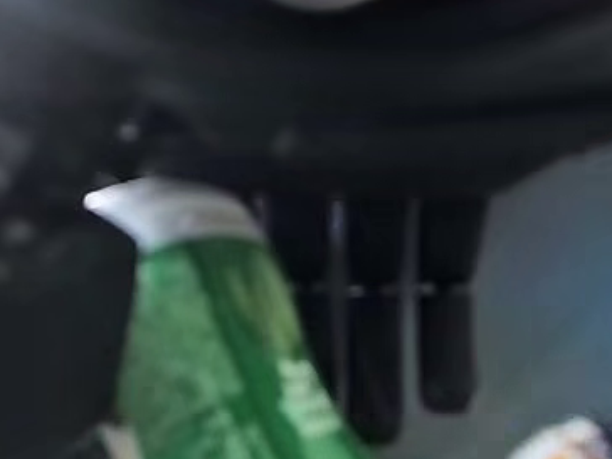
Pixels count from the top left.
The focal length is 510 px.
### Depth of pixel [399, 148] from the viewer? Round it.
6 cm

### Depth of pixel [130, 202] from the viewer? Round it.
9 cm

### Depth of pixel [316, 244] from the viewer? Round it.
11 cm

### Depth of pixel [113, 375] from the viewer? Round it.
7 cm

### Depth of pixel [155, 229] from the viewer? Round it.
9 cm

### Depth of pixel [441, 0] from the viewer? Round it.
5 cm

